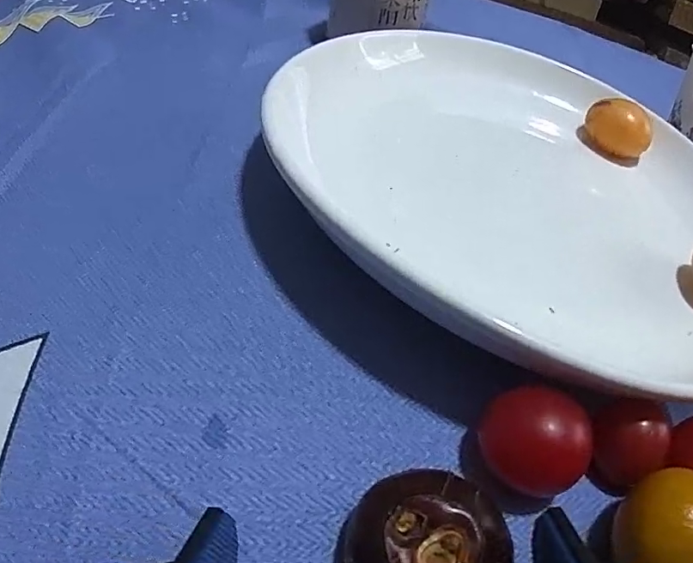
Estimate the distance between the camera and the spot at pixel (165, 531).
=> 0.117 meters
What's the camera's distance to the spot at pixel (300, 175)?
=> 0.158 meters
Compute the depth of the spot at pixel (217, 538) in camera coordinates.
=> 0.099 meters
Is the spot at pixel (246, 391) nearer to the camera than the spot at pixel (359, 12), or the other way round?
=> The spot at pixel (246, 391)
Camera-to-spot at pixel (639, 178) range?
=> 0.270 meters
